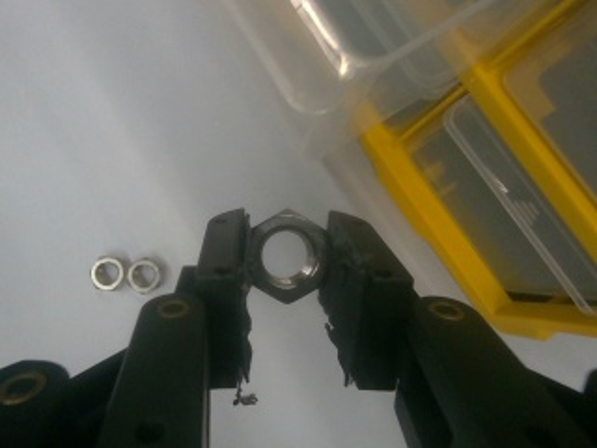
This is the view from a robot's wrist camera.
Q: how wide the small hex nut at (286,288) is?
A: 1.9 centimeters
